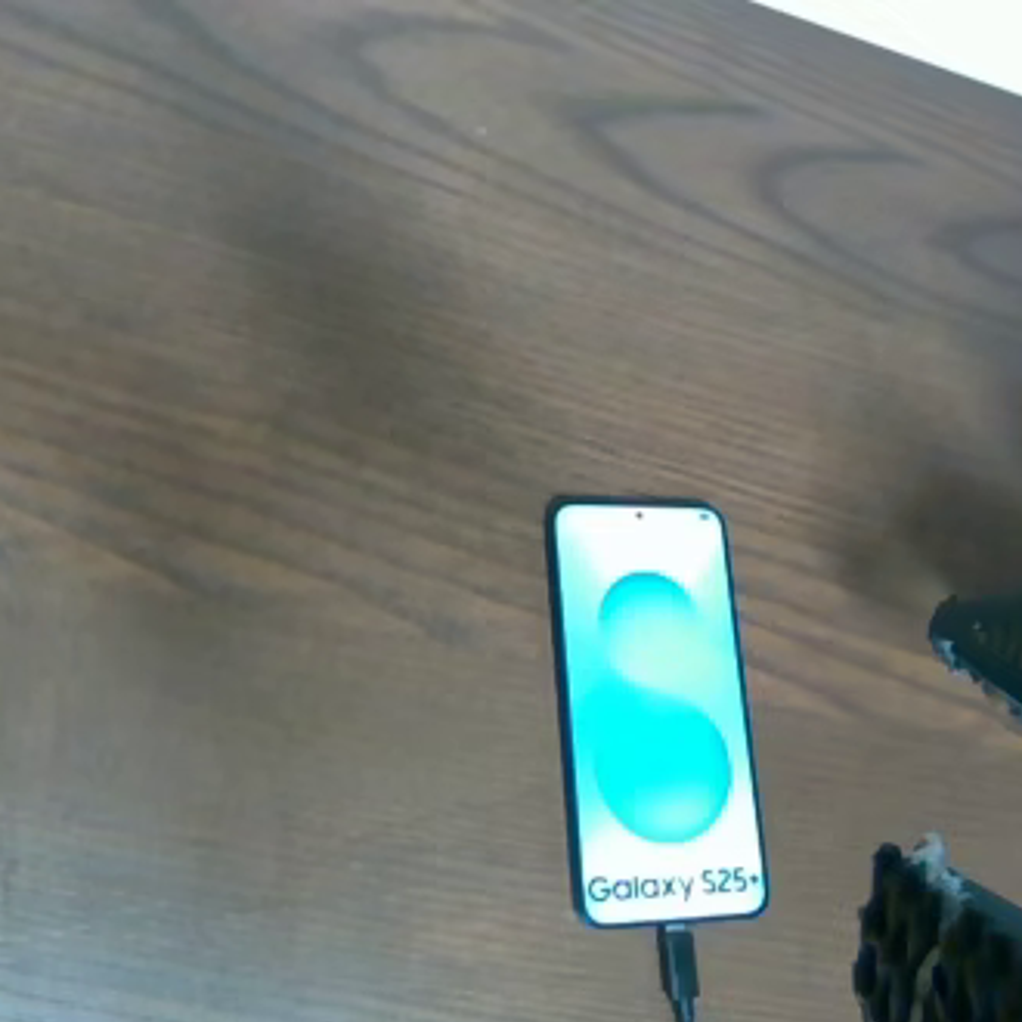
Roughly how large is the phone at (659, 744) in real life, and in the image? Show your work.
Real span: about 15.9 cm
Opposite edges: (642, 500), (672, 920)
Span in pixels = sqrt((672 - 642)^2 + (920 - 500)^2) = 421 px
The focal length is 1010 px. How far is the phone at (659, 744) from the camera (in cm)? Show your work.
Depth = focal length * real span / span in pixels = 1010 * 15.9 / 421 = 38.1 cm
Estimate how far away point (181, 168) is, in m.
0.40
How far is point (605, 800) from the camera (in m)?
0.37
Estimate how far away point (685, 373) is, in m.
0.43
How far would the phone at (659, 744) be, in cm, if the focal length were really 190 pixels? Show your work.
Depth = focal length * real span / span in pixels = 190 * 15.9 / 421 = 7.2 cm
